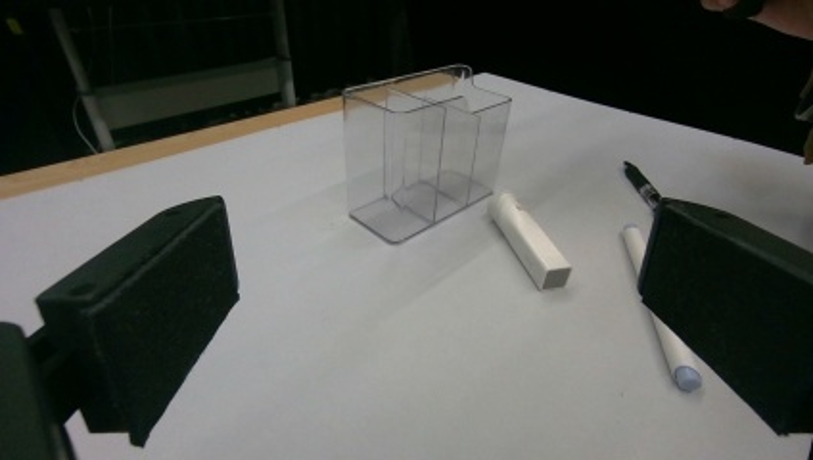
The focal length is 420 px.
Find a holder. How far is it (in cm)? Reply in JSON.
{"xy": [424, 121], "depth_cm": 27.0}
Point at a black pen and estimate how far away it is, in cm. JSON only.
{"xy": [647, 192], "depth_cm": 37.6}
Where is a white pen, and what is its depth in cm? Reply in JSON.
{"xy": [689, 382], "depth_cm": 21.3}
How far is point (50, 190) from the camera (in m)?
0.363
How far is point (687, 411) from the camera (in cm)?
20.9
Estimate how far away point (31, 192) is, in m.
0.394
